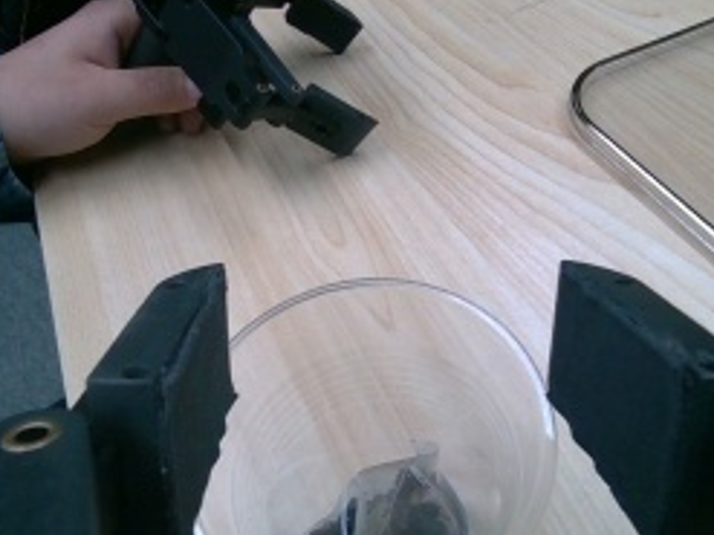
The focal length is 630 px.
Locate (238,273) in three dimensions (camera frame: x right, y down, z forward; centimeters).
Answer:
(-5.2, 0.3, 27.3)

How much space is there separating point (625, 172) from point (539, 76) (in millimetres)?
83

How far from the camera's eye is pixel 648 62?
1.087 feet

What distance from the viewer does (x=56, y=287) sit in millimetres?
280

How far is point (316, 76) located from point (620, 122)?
0.548 ft

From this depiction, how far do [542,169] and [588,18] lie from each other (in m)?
0.135

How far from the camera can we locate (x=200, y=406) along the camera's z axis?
0.270 ft

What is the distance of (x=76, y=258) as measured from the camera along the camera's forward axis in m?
0.291

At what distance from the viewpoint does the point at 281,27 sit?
407 mm

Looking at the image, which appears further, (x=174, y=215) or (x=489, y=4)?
(x=489, y=4)

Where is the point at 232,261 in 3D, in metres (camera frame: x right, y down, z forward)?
(-0.055, -0.003, 0.278)

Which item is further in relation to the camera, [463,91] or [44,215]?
[463,91]

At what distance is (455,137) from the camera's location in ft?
1.028

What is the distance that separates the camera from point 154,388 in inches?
2.66

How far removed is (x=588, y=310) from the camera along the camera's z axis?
0.303ft

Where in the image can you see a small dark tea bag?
[391, 521]

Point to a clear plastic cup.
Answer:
[391,423]

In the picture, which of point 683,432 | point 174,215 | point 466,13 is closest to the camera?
point 683,432

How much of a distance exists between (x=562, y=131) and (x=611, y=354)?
0.241 m
